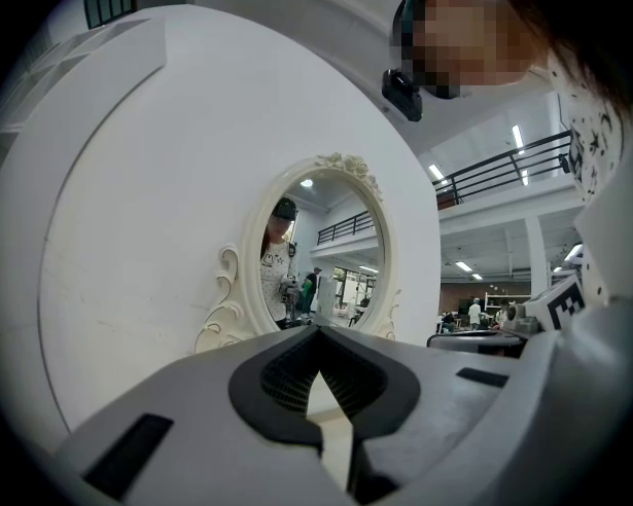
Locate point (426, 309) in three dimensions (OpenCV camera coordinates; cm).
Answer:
(61.6, 31.8, 73.7)

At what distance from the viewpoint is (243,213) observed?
0.369m

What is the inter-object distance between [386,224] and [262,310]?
51.6cm

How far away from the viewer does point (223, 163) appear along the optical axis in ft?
1.176

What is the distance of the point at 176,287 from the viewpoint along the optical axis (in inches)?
11.87

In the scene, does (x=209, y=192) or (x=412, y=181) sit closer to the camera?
(x=209, y=192)

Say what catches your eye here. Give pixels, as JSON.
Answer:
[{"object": "mirror", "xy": [321, 245]}]

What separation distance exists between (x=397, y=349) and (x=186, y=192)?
0.492 meters

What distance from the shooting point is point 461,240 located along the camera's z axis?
2710 millimetres

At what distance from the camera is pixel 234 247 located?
1.059ft

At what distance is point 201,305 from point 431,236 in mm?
1183

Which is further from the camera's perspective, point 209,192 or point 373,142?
point 373,142

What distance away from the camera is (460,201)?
253.7 cm

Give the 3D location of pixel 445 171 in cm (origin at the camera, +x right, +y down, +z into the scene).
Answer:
(432.9, -276.5, 396.1)

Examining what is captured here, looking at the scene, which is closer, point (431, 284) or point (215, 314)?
point (215, 314)

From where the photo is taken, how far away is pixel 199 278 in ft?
1.061

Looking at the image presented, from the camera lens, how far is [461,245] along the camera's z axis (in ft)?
9.765

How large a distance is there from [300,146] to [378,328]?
26.77 inches
